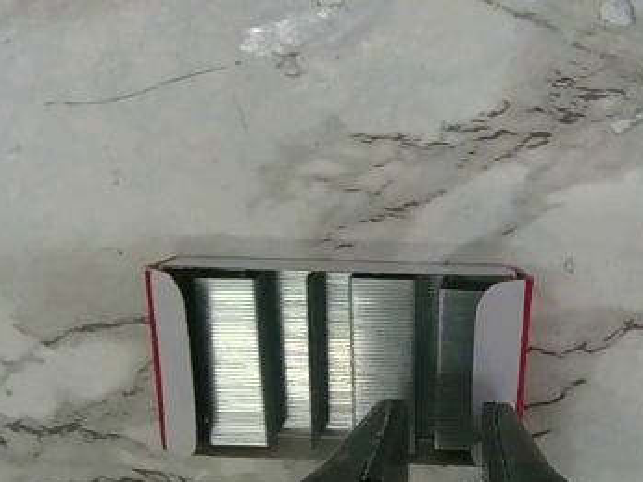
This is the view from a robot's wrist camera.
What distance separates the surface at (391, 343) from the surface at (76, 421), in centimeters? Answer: 7.2 cm
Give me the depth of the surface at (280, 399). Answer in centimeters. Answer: 16.5 cm
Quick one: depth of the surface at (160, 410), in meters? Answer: 0.166 m
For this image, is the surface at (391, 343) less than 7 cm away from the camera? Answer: no
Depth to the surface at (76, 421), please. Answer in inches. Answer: 7.1 in
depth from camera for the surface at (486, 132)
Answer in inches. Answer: 5.9 in
